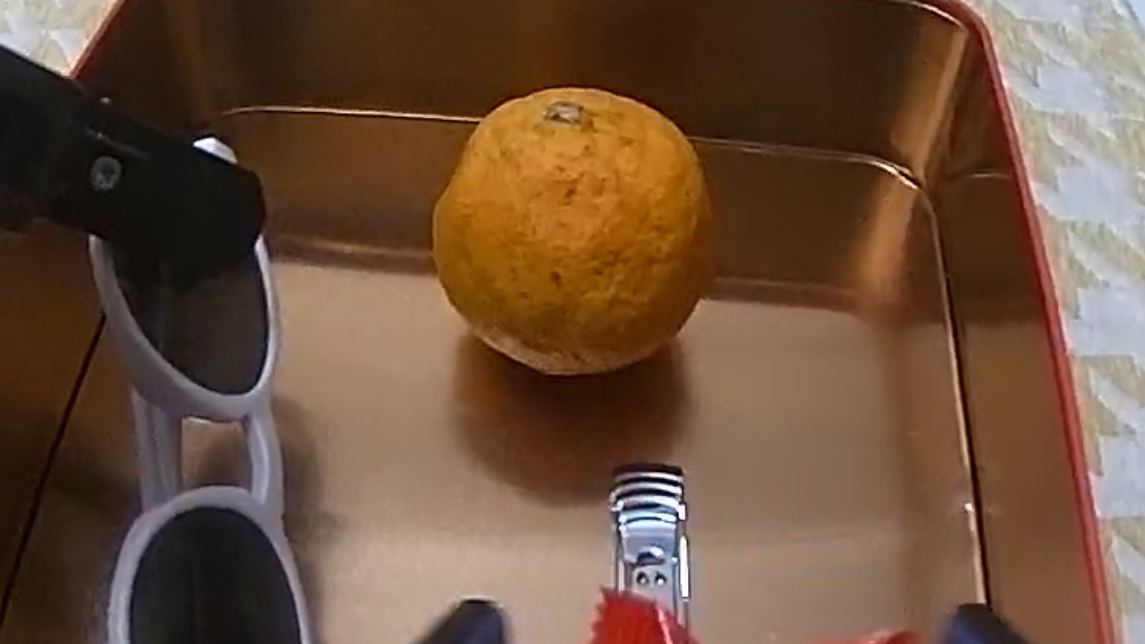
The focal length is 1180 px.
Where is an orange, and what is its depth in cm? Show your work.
Position in the image: (575, 208)
Opposite edges: (573, 88), (573, 373)
Size in the image = 373 - 88 = 285 px
Physical size ~ 5.2 cm
Depth = focal length * physical size / size in the image = 1180 * 5.2 / 285 = 21.5 cm
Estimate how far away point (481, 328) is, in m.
0.212
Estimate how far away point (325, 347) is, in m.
0.238
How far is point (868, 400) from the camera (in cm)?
24.6
